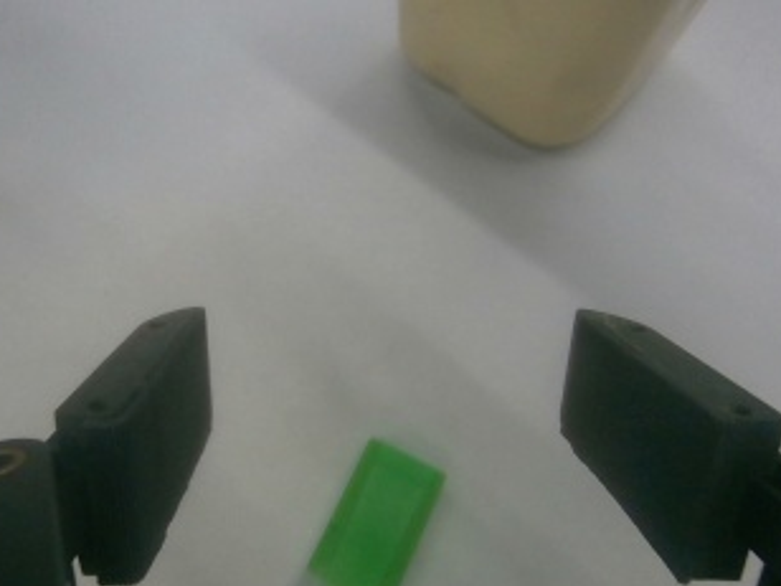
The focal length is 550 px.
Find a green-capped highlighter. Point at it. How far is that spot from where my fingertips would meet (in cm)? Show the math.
Where the fingertips would meet: at (380, 336), depth ≈ 11.2 cm
Green-capped highlighter: at (366, 551), depth ≈ 14.5 cm
Ahead = object depth - fingertip depth = 14.5 - 11.2 = 3.3 cm
Right of the fingertips ≈ -0.1 cm
Down from the fingertips ≈ 5.9 cm
Total distance = sqrt(ahead^2 + right^2 + down^2) = sqrt(3.3^2 + (-0.1)^2 + 5.9^2) = 6.8 cm
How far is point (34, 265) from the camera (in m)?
0.19
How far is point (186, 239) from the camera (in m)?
0.20
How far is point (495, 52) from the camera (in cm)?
17.1
